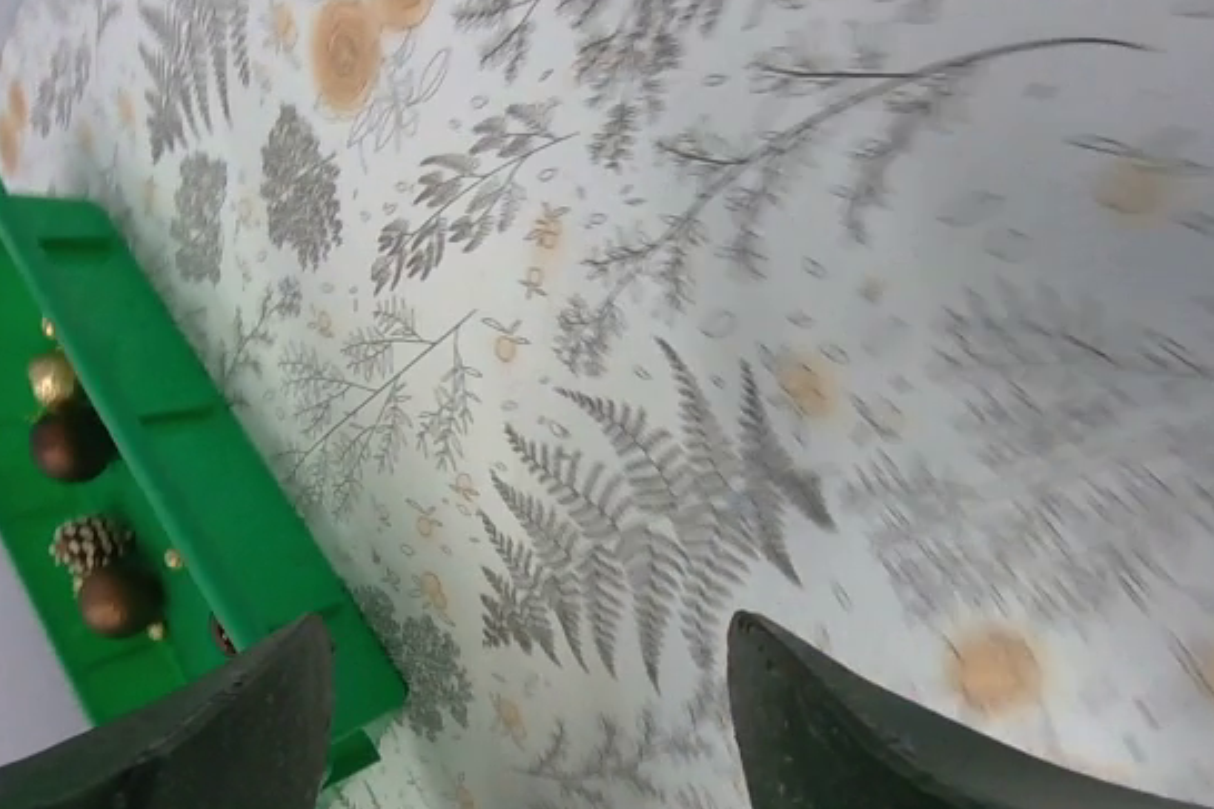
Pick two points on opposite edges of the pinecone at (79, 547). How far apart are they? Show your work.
Actual size ≈ 4.6 cm
Endpoints: (54, 562), (120, 525)
Apparent size = √((120 − 54)² + (562 − 525)²) = 76 px
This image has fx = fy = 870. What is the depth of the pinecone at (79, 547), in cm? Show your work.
Depth = focal length × actual size / apparent size = 870 × 4.6 / 76 = 52.7 cm
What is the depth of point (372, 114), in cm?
31.0
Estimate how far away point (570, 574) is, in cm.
29.6
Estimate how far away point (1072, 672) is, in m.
0.192
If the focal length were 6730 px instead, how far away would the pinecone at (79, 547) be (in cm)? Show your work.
Depth = focal length × actual size / apparent size = 6730 × 4.6 / 76 = 407.3 cm
